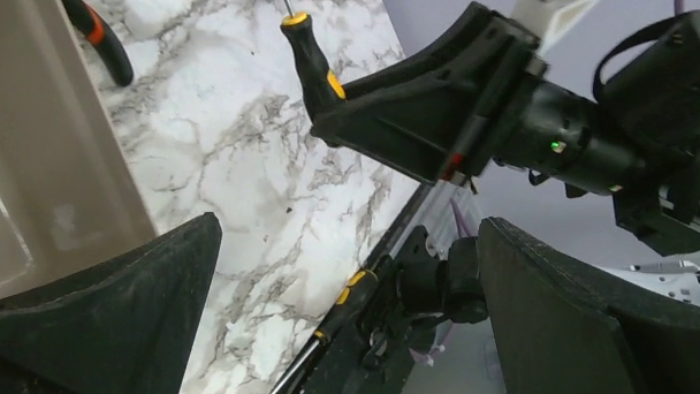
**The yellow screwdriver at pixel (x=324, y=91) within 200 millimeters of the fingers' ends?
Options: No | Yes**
Yes

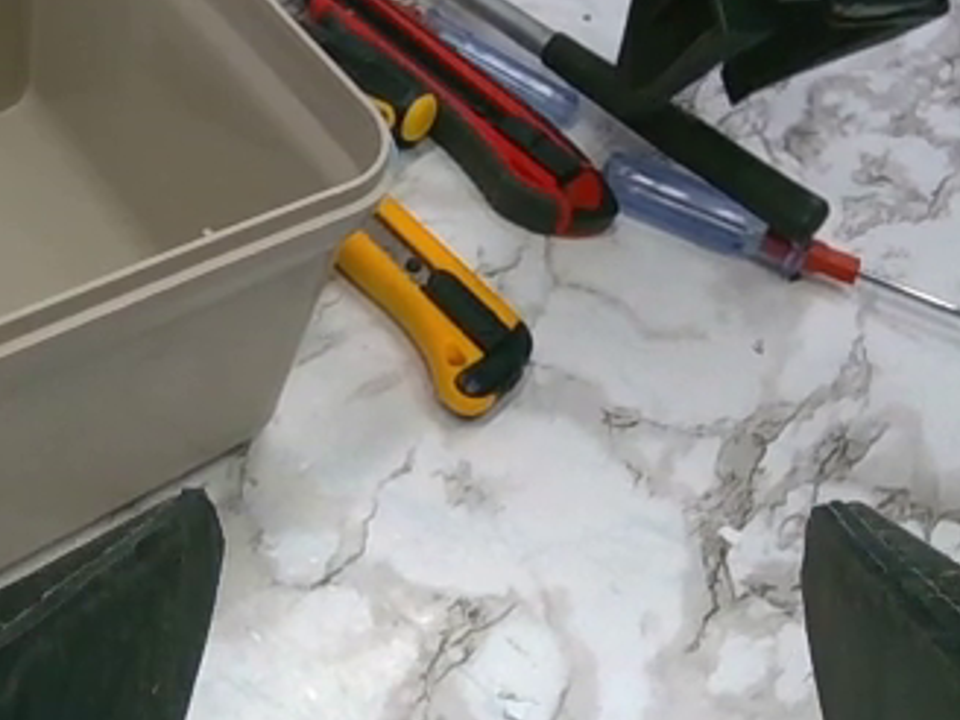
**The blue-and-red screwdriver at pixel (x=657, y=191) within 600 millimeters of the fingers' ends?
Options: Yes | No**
Yes

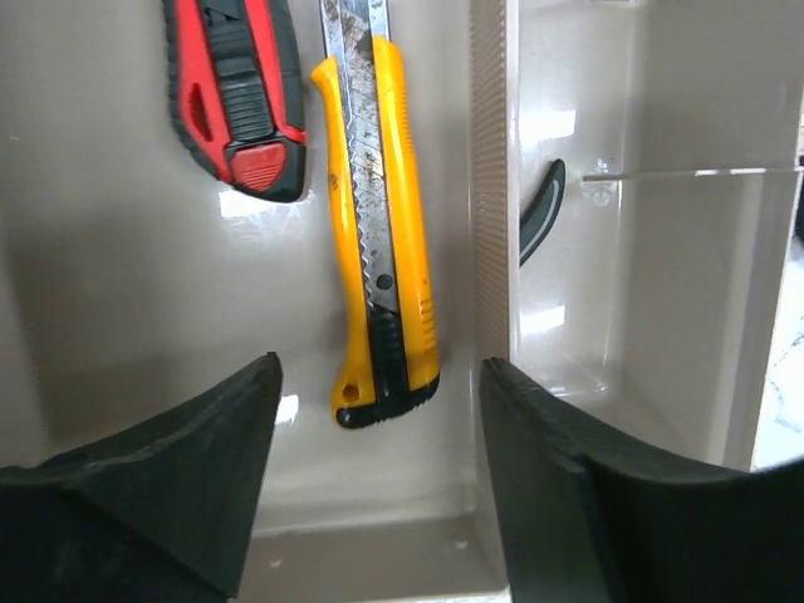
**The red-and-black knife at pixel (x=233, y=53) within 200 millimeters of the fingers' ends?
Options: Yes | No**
Yes

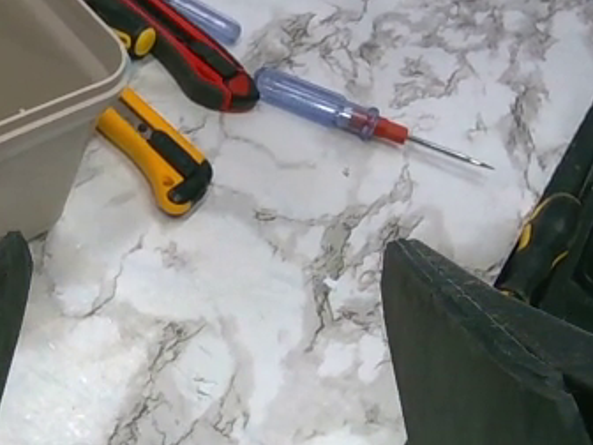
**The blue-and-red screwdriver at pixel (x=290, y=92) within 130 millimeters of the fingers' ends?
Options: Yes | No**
No

